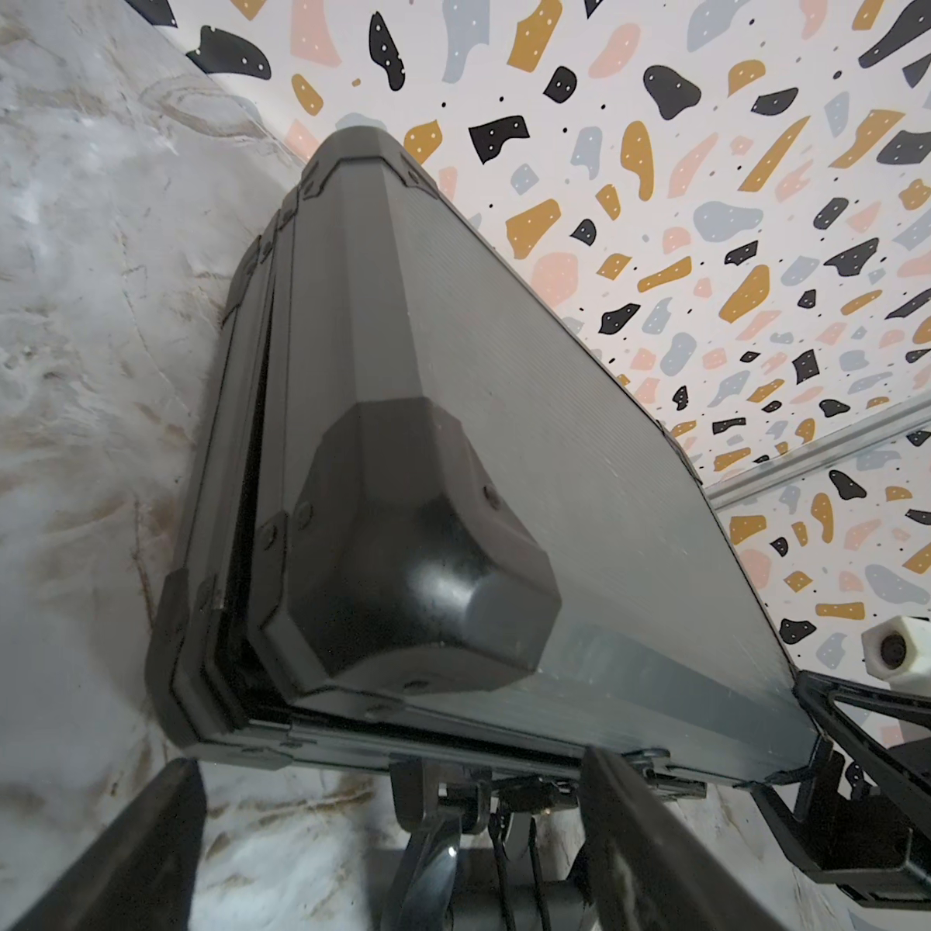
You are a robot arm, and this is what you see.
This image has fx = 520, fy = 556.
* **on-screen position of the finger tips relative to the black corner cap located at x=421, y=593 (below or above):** Below
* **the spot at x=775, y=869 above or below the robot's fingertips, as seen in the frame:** Below
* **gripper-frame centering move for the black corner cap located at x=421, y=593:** Right 0.2 in / up 1.2 in
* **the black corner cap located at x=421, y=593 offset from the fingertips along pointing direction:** 0.4 in
